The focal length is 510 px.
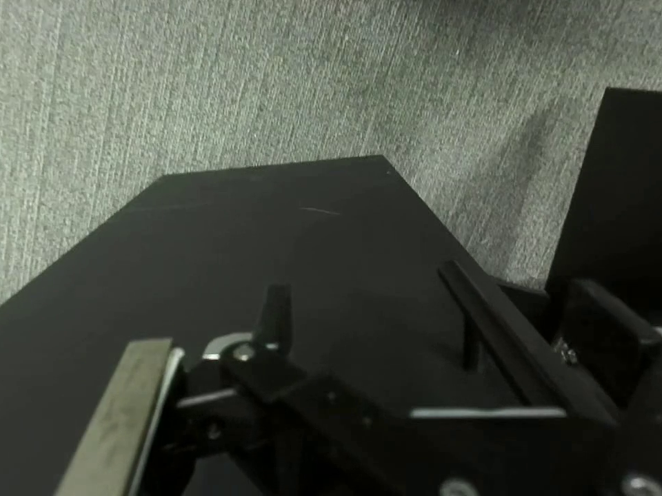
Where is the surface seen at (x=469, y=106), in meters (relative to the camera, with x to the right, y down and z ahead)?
(0.221, -0.226, 0.803)

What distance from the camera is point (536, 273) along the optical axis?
899mm

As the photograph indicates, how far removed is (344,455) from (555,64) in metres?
0.845

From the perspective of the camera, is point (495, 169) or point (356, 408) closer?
point (356, 408)

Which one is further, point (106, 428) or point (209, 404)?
point (209, 404)

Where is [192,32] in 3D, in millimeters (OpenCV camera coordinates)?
(-210, -326, 771)

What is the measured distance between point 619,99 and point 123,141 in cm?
73.6

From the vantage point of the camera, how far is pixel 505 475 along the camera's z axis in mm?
81

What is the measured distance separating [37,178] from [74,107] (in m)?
0.140

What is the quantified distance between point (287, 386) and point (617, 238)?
65.1cm

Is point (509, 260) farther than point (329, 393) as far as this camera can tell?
Yes

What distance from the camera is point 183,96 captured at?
31.65 inches

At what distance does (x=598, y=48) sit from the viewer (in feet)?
2.536

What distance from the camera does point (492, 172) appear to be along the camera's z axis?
33.04 inches

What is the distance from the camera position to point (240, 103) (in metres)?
0.807

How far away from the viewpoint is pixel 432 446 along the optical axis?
0.254 ft

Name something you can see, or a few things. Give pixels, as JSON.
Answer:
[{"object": "black bar handle", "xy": [499, 337]}]

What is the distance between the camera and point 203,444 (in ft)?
0.376
